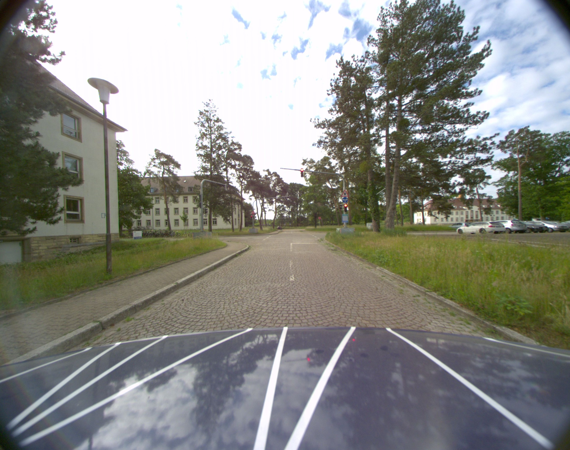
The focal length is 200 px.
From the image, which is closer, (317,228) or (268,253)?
(268,253)

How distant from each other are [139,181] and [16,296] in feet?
121

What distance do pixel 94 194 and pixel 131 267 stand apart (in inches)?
687

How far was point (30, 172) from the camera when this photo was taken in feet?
20.0

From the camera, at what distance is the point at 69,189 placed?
286 inches

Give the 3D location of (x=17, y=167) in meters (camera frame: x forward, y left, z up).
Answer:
(6.04, 8.11, 1.80)

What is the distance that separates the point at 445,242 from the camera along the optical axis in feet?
34.3

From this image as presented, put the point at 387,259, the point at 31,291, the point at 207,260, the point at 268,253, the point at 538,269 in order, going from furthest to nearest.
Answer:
1. the point at 268,253
2. the point at 207,260
3. the point at 387,259
4. the point at 538,269
5. the point at 31,291

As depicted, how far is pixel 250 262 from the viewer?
31.0ft

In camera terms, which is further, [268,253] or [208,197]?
[208,197]

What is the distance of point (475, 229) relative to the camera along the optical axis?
76.8ft

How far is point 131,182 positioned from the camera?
109ft

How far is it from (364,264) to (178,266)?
7.65 m

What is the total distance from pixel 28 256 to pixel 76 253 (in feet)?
9.18

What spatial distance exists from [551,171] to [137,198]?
348ft

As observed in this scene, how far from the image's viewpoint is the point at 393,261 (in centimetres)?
719

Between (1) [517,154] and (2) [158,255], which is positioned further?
(1) [517,154]

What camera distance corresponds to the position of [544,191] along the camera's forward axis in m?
56.8

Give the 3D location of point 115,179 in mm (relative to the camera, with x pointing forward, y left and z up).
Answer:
(20470, 17483, 4841)

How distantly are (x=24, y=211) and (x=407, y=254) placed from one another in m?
14.6

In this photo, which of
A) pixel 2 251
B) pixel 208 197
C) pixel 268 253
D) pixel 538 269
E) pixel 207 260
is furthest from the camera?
pixel 208 197

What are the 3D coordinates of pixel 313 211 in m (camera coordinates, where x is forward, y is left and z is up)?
(47.27, -6.56, 3.85)

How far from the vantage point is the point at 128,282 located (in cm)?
578
